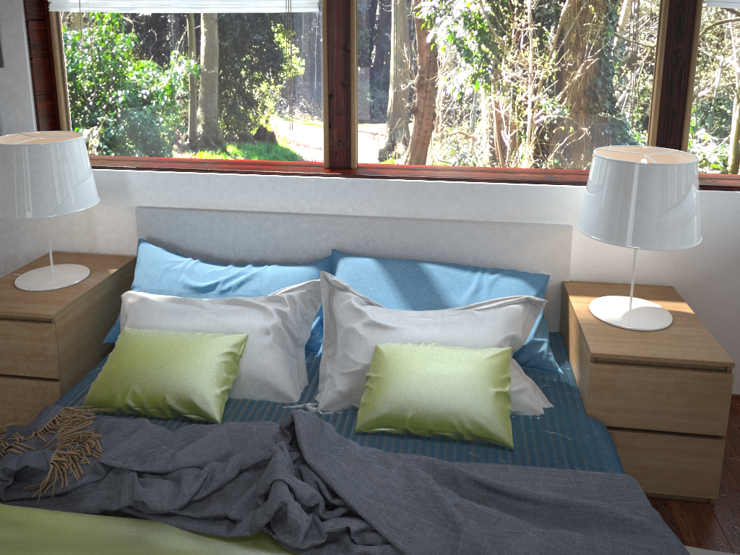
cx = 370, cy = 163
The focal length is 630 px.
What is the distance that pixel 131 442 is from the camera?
168cm

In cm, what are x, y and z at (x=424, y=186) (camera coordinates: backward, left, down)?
(-262, -23, 10)

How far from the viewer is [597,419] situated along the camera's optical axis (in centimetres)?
204

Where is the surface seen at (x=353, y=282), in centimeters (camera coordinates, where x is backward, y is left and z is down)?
(-249, 6, 47)

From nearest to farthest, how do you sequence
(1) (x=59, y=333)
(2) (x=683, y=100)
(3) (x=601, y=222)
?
1. (3) (x=601, y=222)
2. (1) (x=59, y=333)
3. (2) (x=683, y=100)

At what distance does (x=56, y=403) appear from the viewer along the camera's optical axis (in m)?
2.14

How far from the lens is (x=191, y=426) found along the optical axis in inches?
72.5

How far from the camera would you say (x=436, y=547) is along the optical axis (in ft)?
4.42

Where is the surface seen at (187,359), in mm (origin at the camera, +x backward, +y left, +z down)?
(-2042, 591, 636)

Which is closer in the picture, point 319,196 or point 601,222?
point 601,222

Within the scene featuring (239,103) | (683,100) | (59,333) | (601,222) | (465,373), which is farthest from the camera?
(239,103)

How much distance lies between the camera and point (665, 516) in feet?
6.59

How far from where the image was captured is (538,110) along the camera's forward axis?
8.62ft

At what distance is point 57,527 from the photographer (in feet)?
4.86

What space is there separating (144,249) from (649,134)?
7.06ft

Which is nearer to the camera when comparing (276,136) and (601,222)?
(601,222)

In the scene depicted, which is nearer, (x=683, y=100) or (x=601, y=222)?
(x=601, y=222)

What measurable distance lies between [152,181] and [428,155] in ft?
4.02

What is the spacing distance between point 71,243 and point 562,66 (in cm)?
233

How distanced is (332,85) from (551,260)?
1.17 m

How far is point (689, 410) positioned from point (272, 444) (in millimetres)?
1304

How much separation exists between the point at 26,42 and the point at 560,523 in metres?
2.70

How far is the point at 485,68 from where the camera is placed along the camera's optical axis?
262 cm
